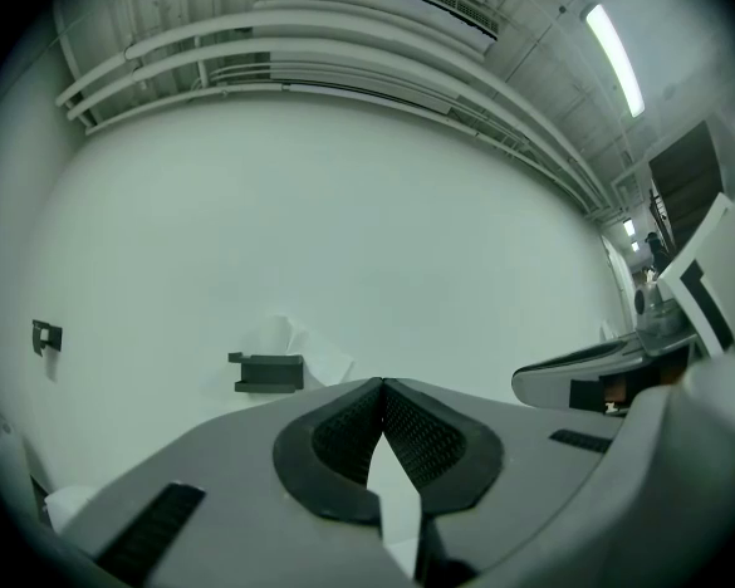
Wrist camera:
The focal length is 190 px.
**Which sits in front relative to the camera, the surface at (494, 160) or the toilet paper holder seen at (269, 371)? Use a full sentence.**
The toilet paper holder seen at (269, 371) is nearer the lens.

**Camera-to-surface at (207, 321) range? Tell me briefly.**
18.2 inches.

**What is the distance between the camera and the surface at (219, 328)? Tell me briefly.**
I'd estimate 18.3 inches.

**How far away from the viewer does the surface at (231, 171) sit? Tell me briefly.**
The camera is 22.9 inches from the surface at (231, 171).

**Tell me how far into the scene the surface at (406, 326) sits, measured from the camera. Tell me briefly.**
The camera is 23.7 inches from the surface at (406, 326).

